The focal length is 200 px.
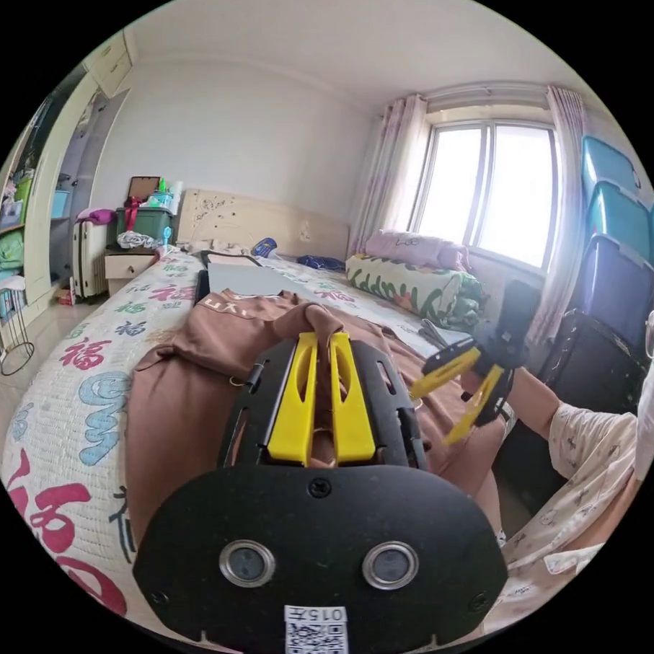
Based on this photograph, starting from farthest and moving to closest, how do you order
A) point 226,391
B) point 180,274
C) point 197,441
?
point 180,274 → point 226,391 → point 197,441

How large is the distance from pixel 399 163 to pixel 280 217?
2268 millimetres

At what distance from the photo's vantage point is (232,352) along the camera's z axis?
1.817 feet

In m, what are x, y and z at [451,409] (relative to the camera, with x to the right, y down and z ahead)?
(0.387, 0.255, 0.529)

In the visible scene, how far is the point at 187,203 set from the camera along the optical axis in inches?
91.81

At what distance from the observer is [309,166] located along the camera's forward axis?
120.29 inches

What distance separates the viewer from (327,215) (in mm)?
3654

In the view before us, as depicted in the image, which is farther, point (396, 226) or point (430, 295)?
point (396, 226)

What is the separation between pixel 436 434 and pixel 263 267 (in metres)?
2.186

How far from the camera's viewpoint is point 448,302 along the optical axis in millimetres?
1570

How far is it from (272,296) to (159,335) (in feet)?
2.236

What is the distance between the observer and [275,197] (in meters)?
3.073

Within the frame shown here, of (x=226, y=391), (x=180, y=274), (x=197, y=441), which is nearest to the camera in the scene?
(x=197, y=441)

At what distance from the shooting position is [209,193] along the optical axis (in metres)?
2.469

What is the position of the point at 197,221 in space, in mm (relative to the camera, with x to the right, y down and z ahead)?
(-1993, -1626, 2506)

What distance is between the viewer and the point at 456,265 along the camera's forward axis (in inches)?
67.57

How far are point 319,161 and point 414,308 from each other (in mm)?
3324

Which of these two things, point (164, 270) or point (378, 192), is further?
point (378, 192)

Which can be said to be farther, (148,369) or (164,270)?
(164,270)

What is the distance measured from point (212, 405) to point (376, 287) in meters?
2.080

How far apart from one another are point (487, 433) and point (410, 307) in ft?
5.091

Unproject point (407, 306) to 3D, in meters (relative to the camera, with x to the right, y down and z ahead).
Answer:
(0.793, -0.207, 1.900)

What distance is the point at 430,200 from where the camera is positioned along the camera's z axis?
290.9 centimetres
